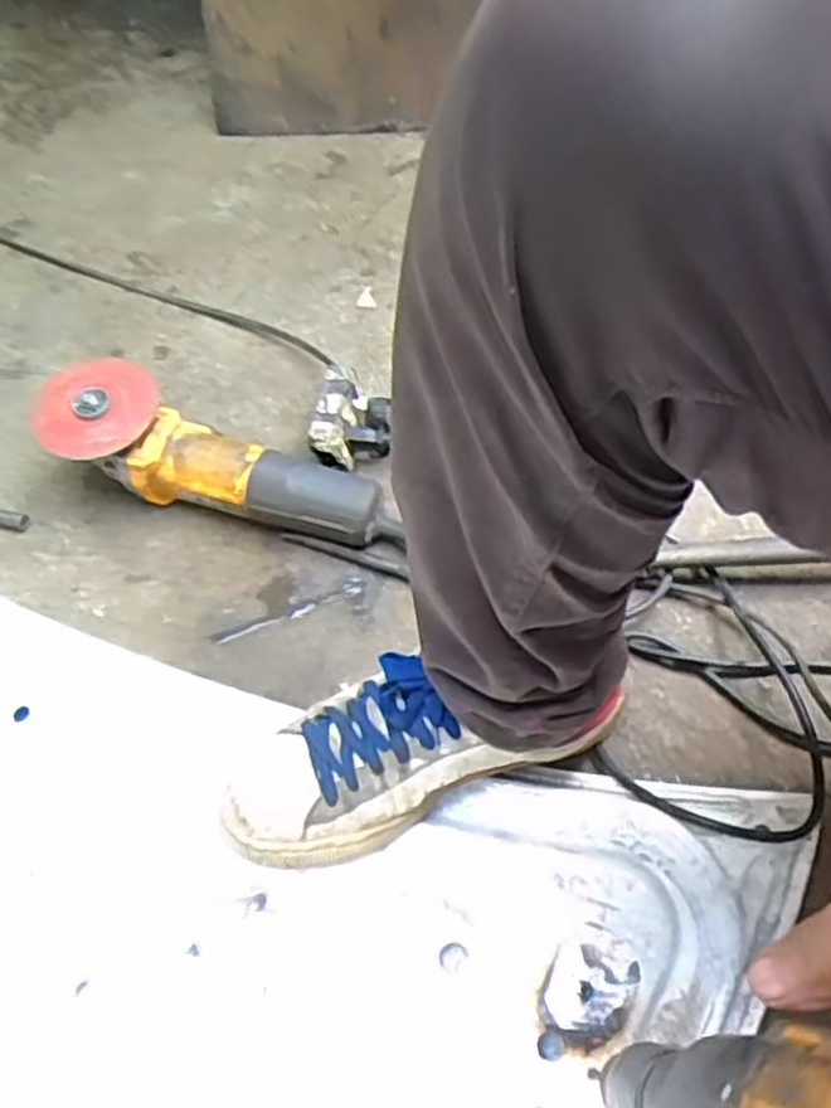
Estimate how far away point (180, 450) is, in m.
0.663
